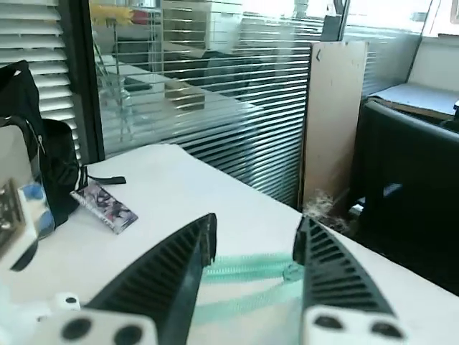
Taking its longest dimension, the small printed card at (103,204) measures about 9.5 cm.
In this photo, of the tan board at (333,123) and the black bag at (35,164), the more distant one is the tan board.
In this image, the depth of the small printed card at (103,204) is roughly 50.7 cm.
